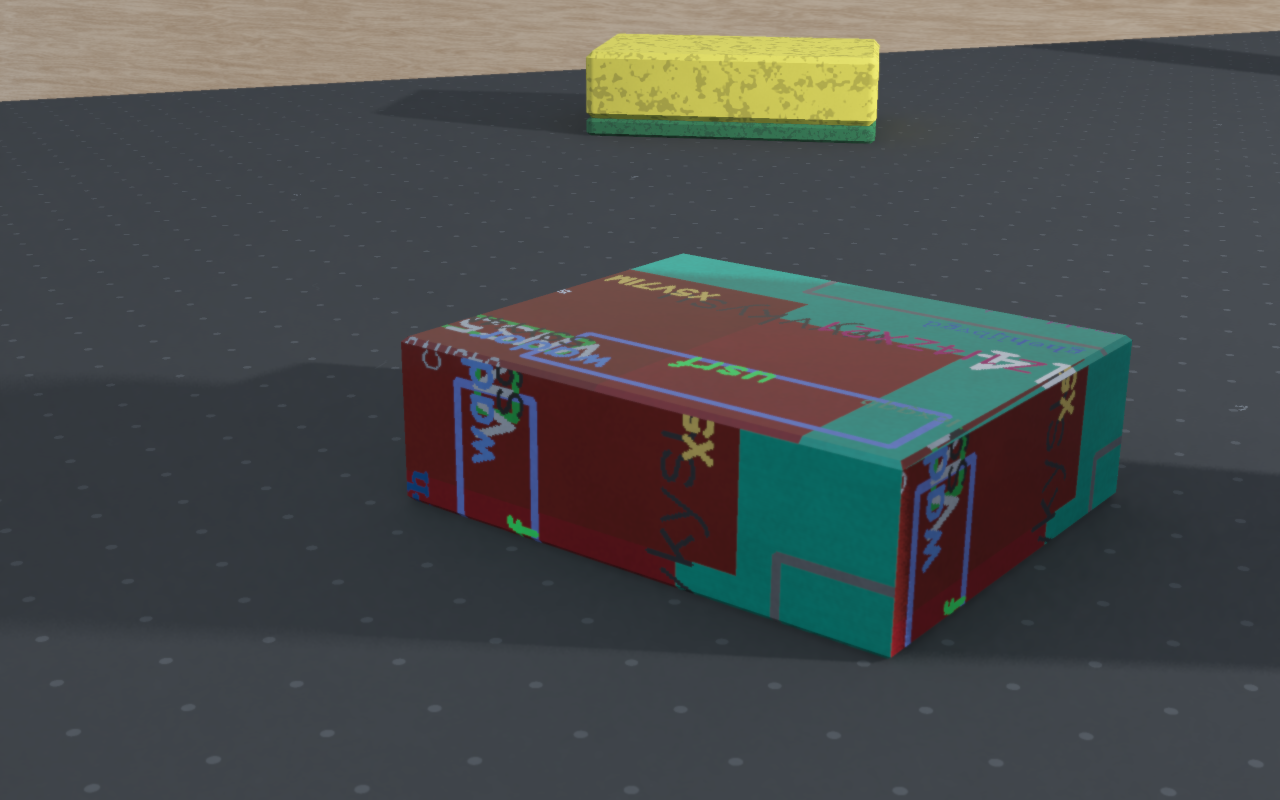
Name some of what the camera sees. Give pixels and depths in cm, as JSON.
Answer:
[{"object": "sponge", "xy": [734, 88], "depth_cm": 55.9}]

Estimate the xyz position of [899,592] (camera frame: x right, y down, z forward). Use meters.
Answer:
(0.032, 0.023, 0.196)

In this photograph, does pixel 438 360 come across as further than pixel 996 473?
Yes

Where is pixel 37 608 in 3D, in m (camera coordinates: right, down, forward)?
(-0.079, 0.027, 0.211)

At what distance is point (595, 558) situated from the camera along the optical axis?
225 mm

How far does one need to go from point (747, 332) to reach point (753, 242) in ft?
0.58

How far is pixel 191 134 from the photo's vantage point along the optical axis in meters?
0.57

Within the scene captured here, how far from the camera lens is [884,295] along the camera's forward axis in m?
0.26

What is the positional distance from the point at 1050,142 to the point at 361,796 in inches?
17.75

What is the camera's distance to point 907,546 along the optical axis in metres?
0.20

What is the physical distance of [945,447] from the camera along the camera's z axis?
19.8cm

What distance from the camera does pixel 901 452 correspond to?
193mm

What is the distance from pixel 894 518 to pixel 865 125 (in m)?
0.39

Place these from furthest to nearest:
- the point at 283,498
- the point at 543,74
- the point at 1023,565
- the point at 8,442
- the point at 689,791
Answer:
the point at 543,74 → the point at 8,442 → the point at 283,498 → the point at 1023,565 → the point at 689,791

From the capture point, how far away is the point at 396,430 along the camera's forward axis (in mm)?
277

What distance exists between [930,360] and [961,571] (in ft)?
0.11

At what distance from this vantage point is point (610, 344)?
0.773 ft

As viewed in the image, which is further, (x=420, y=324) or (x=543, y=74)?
(x=543, y=74)
